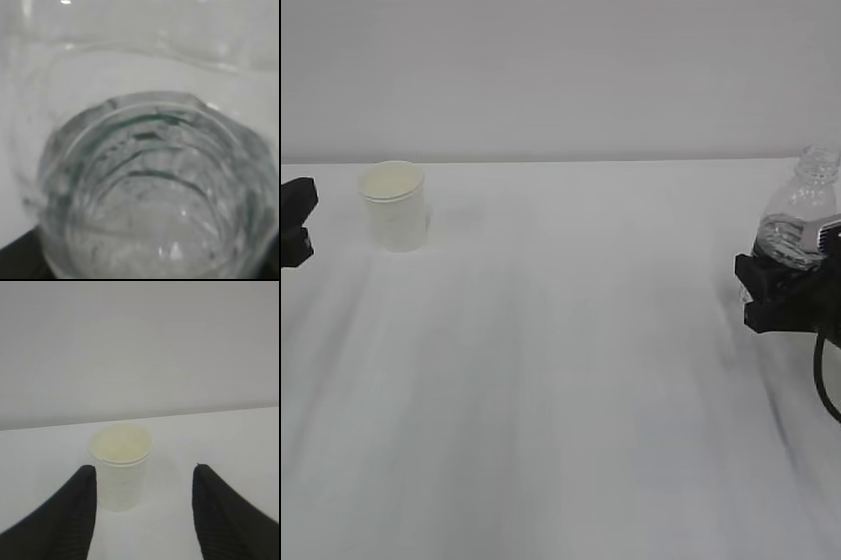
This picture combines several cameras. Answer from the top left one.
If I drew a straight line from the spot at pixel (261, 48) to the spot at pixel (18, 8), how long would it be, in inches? Around 14.2 in.
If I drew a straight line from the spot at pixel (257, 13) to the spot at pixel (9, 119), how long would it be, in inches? Around 12.0 in.
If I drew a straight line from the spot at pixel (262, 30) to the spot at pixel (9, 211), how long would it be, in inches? Around 13.0 in.
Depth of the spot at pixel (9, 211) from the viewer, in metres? Looks like 0.198 m.
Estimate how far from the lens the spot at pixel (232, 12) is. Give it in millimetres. That's 347 mm.
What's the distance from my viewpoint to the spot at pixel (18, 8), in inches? It's 17.4 in away.
